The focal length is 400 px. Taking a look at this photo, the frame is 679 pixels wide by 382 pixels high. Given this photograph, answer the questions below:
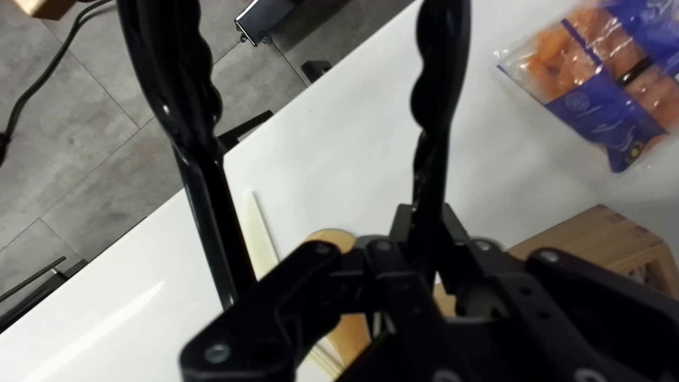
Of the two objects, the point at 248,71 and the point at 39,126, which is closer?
the point at 248,71

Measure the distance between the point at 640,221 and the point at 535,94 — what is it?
12.0 centimetres

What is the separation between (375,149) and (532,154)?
0.335ft

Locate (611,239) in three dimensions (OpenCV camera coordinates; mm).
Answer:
(161, 29, 234)

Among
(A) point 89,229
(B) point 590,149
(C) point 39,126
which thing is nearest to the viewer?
(B) point 590,149

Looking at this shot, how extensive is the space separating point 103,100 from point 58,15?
945 millimetres

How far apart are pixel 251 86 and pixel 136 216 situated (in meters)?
0.547

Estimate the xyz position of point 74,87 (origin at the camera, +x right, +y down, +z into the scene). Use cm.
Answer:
(-73.8, -28.9, 112.6)

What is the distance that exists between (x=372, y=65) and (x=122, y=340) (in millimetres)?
288

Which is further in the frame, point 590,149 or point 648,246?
point 590,149

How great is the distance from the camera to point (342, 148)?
26.4 centimetres

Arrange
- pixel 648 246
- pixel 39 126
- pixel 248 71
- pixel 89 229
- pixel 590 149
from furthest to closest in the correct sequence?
pixel 89 229 → pixel 39 126 → pixel 248 71 → pixel 590 149 → pixel 648 246

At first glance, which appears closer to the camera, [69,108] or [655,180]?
[655,180]

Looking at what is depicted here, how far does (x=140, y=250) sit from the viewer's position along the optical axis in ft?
0.969

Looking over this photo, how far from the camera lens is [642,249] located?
0.216 meters

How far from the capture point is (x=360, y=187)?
0.891 ft

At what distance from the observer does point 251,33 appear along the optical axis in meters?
0.970

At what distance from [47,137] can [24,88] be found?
143 millimetres

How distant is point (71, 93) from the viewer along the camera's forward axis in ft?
3.715

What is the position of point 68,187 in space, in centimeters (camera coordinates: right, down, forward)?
(-82.2, -1.1, 122.1)

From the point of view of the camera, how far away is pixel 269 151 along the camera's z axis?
0.874ft

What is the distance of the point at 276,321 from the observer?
0.093m

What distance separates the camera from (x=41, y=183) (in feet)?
4.006
